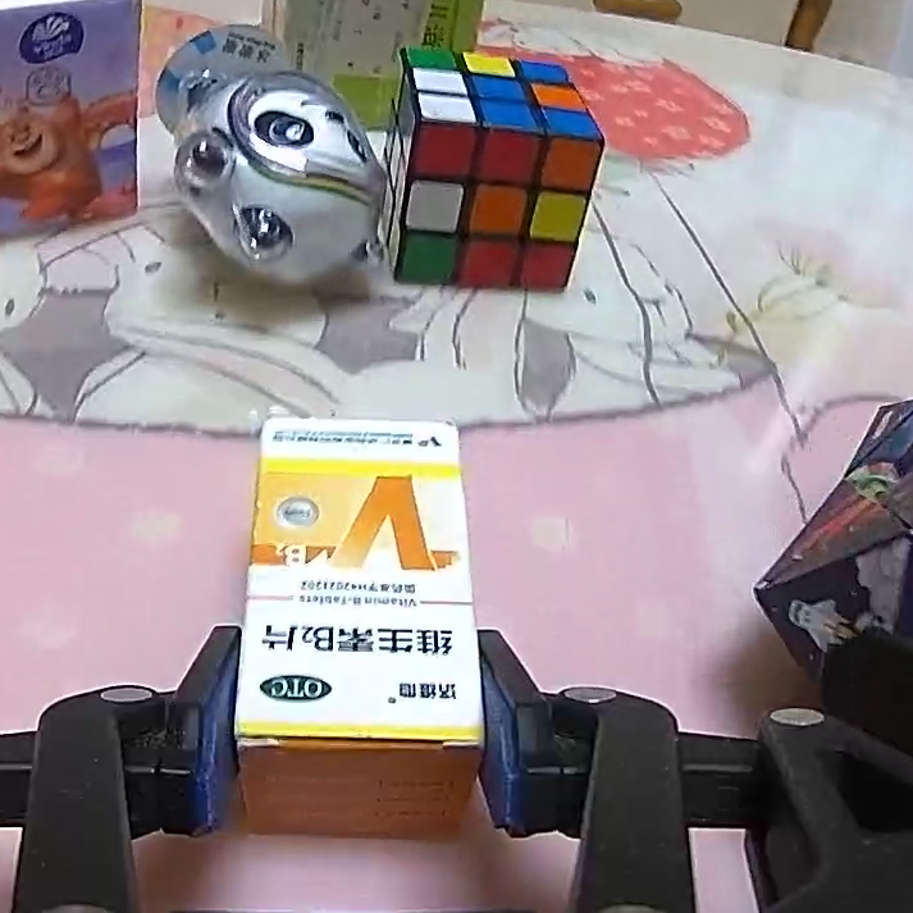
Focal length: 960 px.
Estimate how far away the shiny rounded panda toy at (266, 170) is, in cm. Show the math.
Real span ~ 4.6 cm
Edges: (195, 224), (351, 107)
Span in pixels = sqrt((351 - 195)**2 + (224 - 107)**2) = 195 px
Depth = focal length * real span / span in pixels = 960 * 4.6 / 195 = 22.6 cm
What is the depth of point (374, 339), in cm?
23.0
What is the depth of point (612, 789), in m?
0.083
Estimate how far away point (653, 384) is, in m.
0.232
